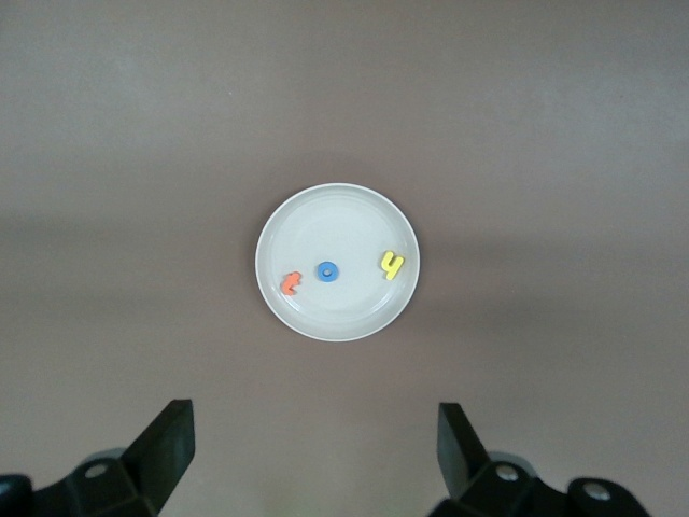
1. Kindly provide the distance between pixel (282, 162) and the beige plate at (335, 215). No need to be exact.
Just about 4 in.
